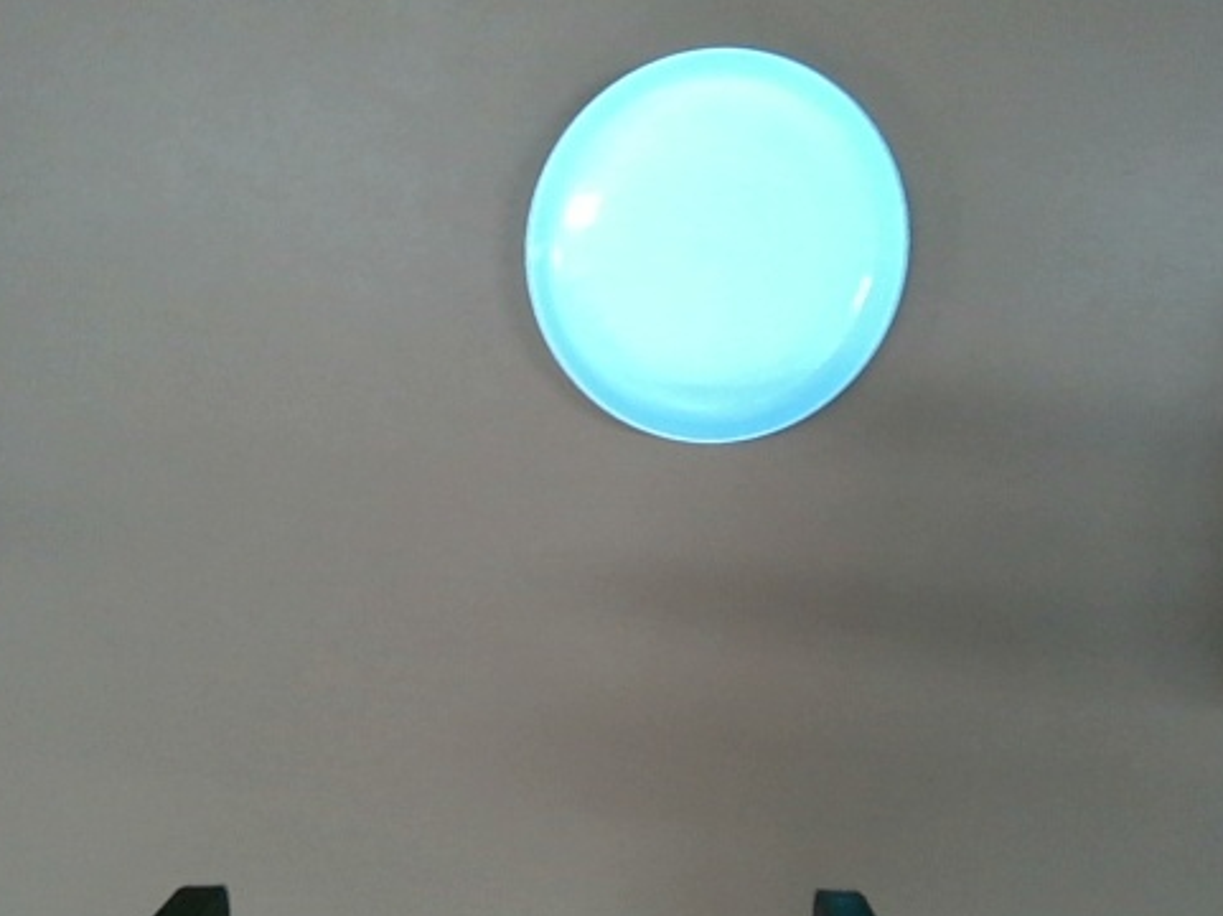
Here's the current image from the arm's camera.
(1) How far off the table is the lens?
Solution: About 53.1 centimeters
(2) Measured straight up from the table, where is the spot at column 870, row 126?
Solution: About 1.7 centimeters
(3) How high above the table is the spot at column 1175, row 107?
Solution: About 0.0 centimeters
